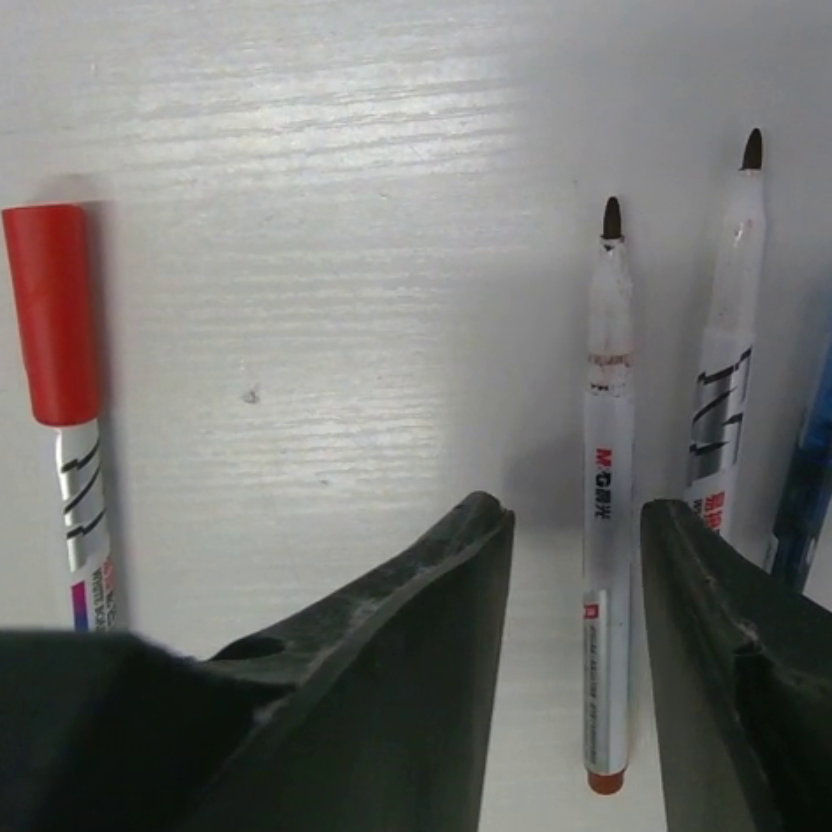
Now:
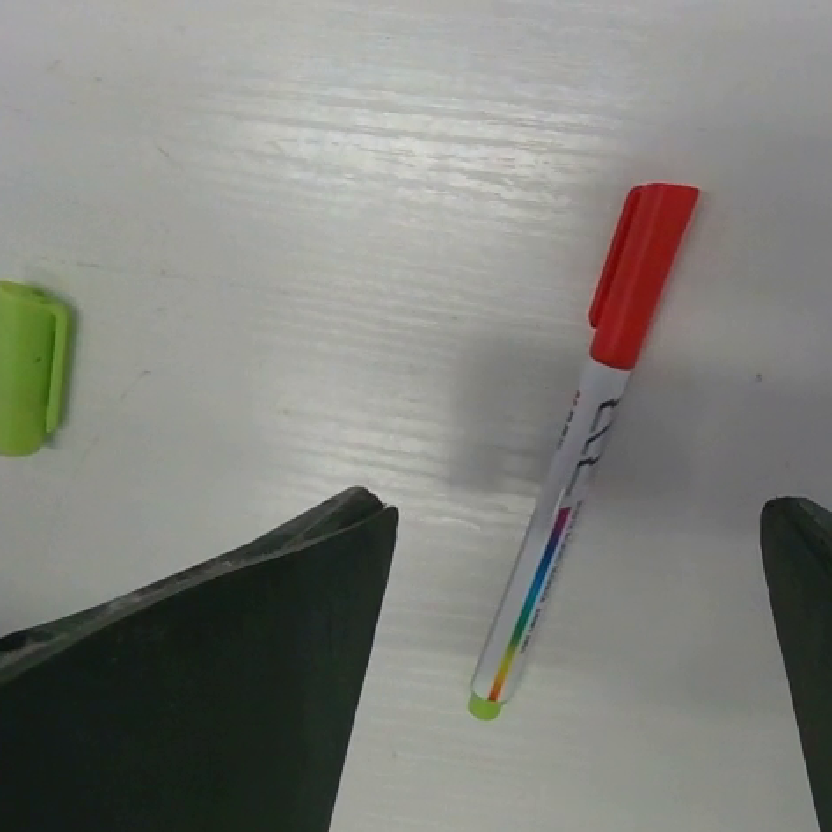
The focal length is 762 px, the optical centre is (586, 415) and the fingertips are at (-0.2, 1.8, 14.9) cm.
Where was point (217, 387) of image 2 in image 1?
out of view
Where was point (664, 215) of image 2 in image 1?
[55, 235]
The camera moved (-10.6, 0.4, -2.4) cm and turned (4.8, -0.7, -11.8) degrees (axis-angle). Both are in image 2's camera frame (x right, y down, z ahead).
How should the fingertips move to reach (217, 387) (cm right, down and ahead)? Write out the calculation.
Same point in image 1: out of view, so can't triangulate
Depth by eye ≈ 18.5 cm
Right of the camera = (x - centre x) * depth / focal length = (217 - 586) * 18.5 / 762 = -9.0 cm
Down from the camera = (y - centre y) * depth / focal length = (387 - 415) * 18.5 / 762 = -0.7 cm
Offset = (right, down, depth) - fingertips = (-9.0, -0.7, 18.5) - (-0.2, 1.8, 14.9) = (-8.8, -2.5, 3.6) cm
Between the fingers? no
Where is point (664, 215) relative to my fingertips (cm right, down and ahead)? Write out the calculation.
Same point in image 1: (55, 235)
Lens distortion: small
Corrected for the turn = (55, 235) rotated by (-4.8, 0.7, 11.8) degrees = (120, 202)
Disparity in x = 120 - 664 = -544 px
Pixels from centre = 120 - 586 = -466 px
Depth = (focal length * move right - pixels from centre * move ahead) / disparity = (762 * (-10.6) - (-466) * (-2.4)) / (-544) = (-8077.2 - 1118.4) / (-544) = -9195.6 / (-544) = 16.9 cm
Right of the camera = (x - centre x) * depth / focal length = (664 - 586) * 16.9 / 762 = 1.7 cm
Down from the camera = (y - centre y) * depth / focal length = (215 - 415) * 16.9 / 762 = -4.4 cm
Offset = (right, down, depth) - fingertips = (1.7, -4.4, 16.9) - (-0.2, 1.8, 14.9) = (1.9, -6.2, 2.0) cm
Between the fingers? no
